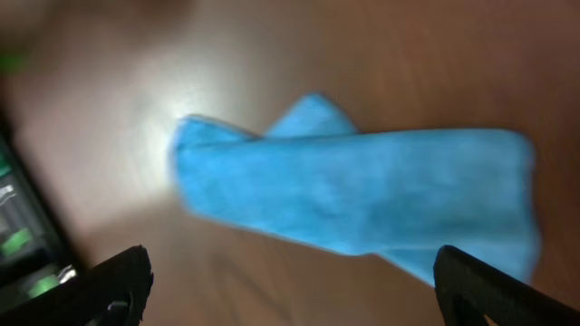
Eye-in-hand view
**Question:** how much further back is the spot at [43, 217] compared to the spot at [492, 157]
Roughly is fine.
**Answer:** Roughly 0.08 metres

**Question:** Please report the distance between the lens and the spot at [319, 273]. Roughly is fine.
**Answer:** Roughly 0.31 metres

**Question:** Checking: how far is the spot at [198, 133] from the spot at [492, 157]? Roughly is fine.
**Answer:** Roughly 0.28 metres

**Question:** Distance of the spot at [198, 133] from the lens? Roughly is fine.
**Answer:** Roughly 0.31 metres

**Question:** Please report the distance between the lens and the spot at [153, 139]. Roughly is fine.
**Answer:** Roughly 0.31 metres

**Question:** Need depth of the spot at [555, 56] from the camera. Roughly is fine.
**Answer:** Roughly 0.25 metres

